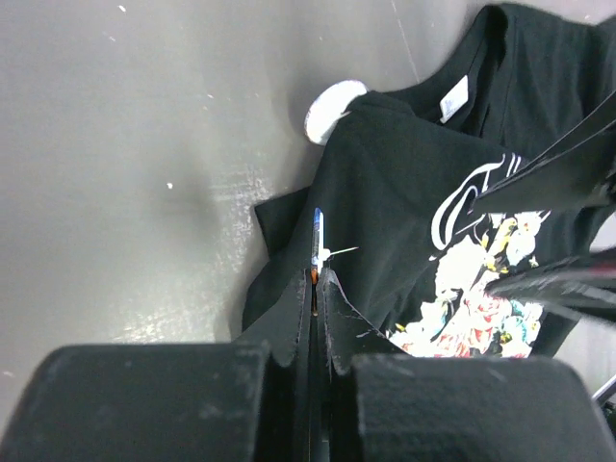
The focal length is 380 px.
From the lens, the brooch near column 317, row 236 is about 140 mm away.
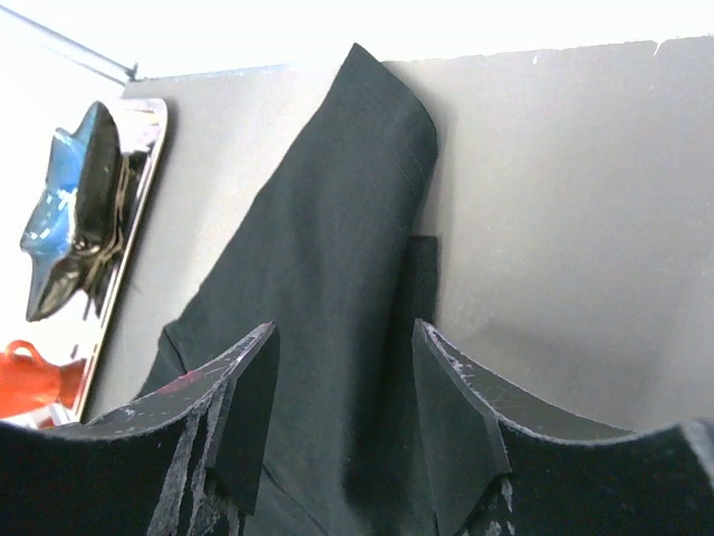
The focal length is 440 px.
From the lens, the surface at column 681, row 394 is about 111 mm away.
